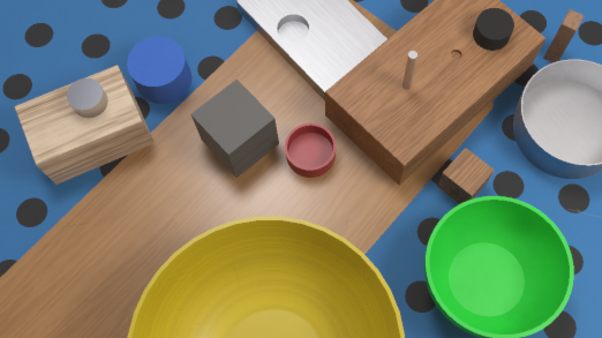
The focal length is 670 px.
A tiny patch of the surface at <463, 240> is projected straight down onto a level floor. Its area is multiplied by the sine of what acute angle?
approx. 48 degrees
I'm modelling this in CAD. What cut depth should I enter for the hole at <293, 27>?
approx. 0.4 inches
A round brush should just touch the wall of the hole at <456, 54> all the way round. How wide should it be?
approx. 0.4 inches
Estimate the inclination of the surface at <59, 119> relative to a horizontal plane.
approx. 0 degrees
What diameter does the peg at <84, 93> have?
approx. 1.1 inches
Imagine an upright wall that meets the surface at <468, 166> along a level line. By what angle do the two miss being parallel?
approx. 90 degrees
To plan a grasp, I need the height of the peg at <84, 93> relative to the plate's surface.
approx. 0.5 inches
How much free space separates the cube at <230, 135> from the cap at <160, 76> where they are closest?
approx. 1.8 inches
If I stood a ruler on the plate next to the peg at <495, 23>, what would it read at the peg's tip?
approx. 0.6 inches
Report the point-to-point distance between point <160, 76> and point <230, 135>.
approx. 3.7 inches
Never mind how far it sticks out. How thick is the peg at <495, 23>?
approx. 1.2 inches
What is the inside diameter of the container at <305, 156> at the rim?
approx. 1.5 inches
